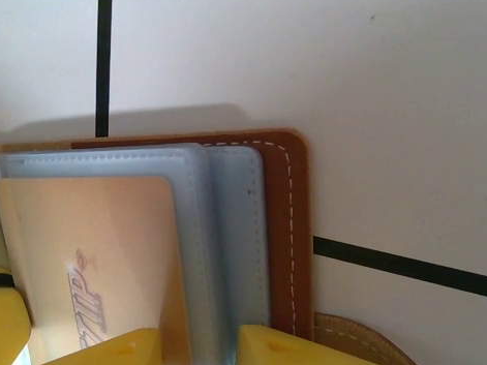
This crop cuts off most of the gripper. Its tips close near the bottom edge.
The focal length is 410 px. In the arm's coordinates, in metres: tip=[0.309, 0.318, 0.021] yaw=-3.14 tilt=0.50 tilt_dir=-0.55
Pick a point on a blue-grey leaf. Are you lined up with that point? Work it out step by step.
Blue-grey leaf: pixel (219, 254)
Where the gripper would land: (205, 342)
Offset right in the image ≈ 0.003 m
Offset up in the image ≈ 0.021 m
Image right, in the arm's axes = (cos(yaw), sin(yaw)) = (cos(-3.14), sin(-3.14)) = (-1.000, -0.002)
Image up, in the arm's axes = (-sin(yaw), cos(yaw)) = (0.002, -1.000)
Move = offset right × image right + offset up × image up = 0.003 × (-1.000, -0.002) + 0.021 × (0.002, -1.000) = (-0.003, -0.021) m
Target = tip + move = (0.309, 0.318) + (-0.003, -0.021) = (0.306, 0.297) m
Length of the move = √((-0.003)² + (-0.021)²) = 0.021 m
Lined up (within 0.02 m)? 0.021 ≥ 0.02, so no
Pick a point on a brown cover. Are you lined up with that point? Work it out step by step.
Brown cover: pixel (287, 234)
Where the gripper would land: (205, 342)
Offset right in the image ≈ 0.017 m
Offset up in the image ≈ 0.026 m
Image right, in the arm's axes = (cos(yaw), sin(yaw)) = (cos(-3.14), sin(-3.14)) = (-1.000, -0.002)
Image up, in the arm's axes = (-sin(yaw), cos(yaw)) = (0.002, -1.000)
Move = offset right × image right + offset up × image up = 0.017 × (-1.000, -0.002) + 0.026 × (0.002, -1.000) = (-0.017, -0.026) m
Target = tip + move = (0.309, 0.318) + (-0.017, -0.026) = (0.292, 0.292) m
Length of the move = √((-0.017)² + (-0.026)²) = 0.031 m
Lined up (within 0.02 m)? 0.031 ≥ 0.02, so no
